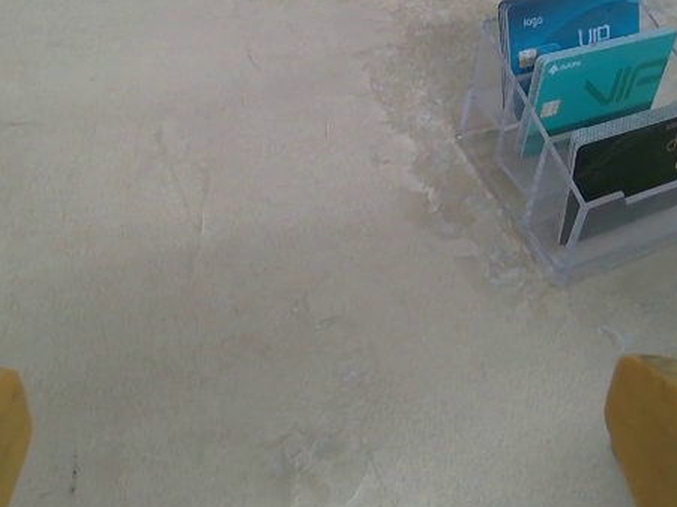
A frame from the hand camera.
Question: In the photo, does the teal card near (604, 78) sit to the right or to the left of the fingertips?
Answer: right

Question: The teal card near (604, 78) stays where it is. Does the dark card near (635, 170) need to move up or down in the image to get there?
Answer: up

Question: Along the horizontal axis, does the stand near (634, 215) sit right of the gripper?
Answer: Yes.

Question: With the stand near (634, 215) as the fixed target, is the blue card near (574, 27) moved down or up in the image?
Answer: down

